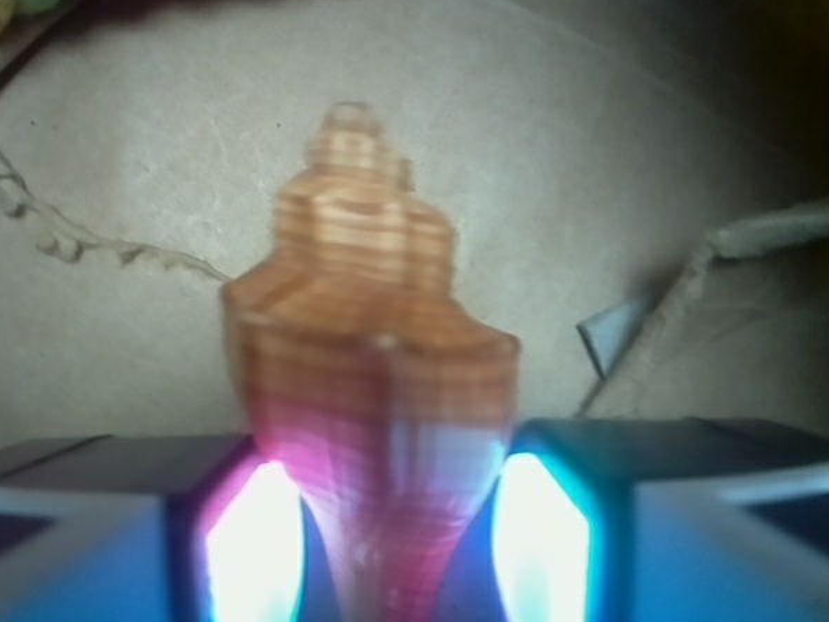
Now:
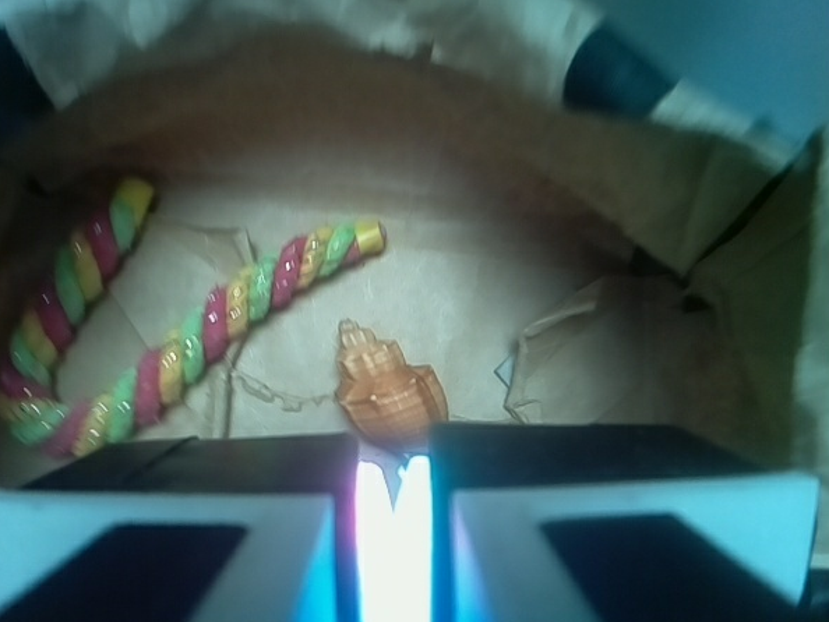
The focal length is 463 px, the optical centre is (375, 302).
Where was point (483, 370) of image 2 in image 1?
[553, 314]
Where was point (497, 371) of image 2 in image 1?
[586, 328]
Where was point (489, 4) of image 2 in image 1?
out of view
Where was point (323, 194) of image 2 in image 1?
out of view
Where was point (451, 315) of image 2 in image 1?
[518, 163]
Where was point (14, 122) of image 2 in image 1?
out of view
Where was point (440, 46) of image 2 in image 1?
out of view
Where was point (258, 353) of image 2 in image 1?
[39, 104]
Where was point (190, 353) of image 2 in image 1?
out of view
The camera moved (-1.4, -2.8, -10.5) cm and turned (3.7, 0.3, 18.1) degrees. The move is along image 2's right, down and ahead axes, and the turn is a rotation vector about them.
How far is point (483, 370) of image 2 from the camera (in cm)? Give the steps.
Same point in image 1: (553, 314)
Lens distortion: small
Corrected for the turn = (553, 314) rotated by (-3.7, -0.3, -18.1) degrees = (550, 288)
Disparity in y = 288 - 370 = -82 px
Pixels from centre = 288 - 302 = -14 px
Depth = (focal length * move down - pixels from centre * move ahead) / disparity = (463 * (-2.8) - (-14) * (-10.5)) / (-82) = (-1296.4 - 147) / (-82) = -1443.4 / (-82) = 17.6 cm
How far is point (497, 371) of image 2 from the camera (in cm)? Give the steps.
Same point in image 1: (586, 328)
Lens distortion: small
Corrected for the turn = (586, 328) rotated by (-3.7, -0.3, -18.1) degrees = (586, 291)
Disparity in x = 586 - 497 = 89 px
Pixels from centre = 586 - 375 = 211 px
Depth = (focal length * move right - pixels from centre * move ahead) / disparity = (463 * (-1.4) - 211 * (-10.5)) / 89 = (-648.2 - (-2215.5)) / 89 = 1567.3 / 89 = 17.6 cm
